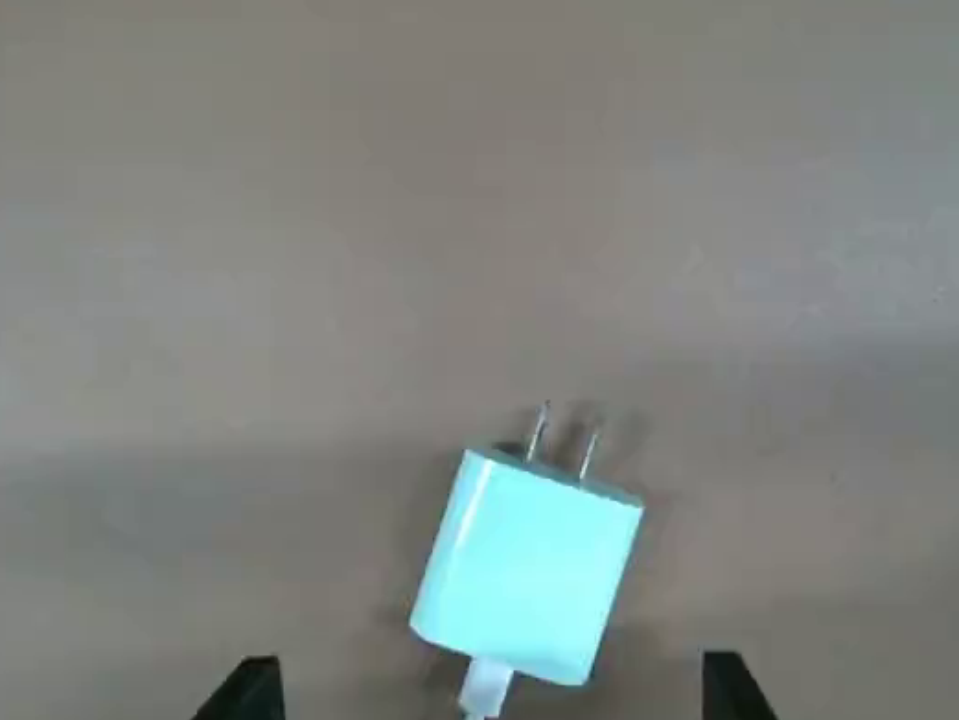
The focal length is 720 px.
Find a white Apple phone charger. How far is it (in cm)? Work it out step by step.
Pixel: (527, 568)
Edge pixels: (415, 602), (591, 661)
Apparent span = √((591 − 415)² + (661 − 602)²) = 186 px
True span ≈ 4.0 cm
Distance = focal length × true span / apparent span = 720 × 4.0 / 186 = 15.5 cm
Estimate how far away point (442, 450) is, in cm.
18.0
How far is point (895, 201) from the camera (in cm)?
17.6
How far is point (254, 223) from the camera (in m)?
0.179
